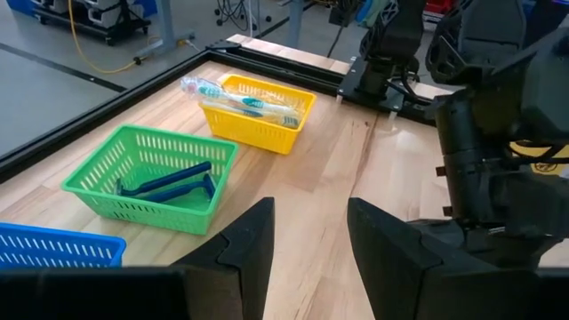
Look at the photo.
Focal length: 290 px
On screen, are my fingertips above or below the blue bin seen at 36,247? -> above
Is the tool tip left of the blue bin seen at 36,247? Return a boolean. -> false
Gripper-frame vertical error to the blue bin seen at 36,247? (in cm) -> down 10.0 cm
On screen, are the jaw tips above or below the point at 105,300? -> above
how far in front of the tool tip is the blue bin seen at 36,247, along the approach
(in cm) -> approx. 11.2 cm
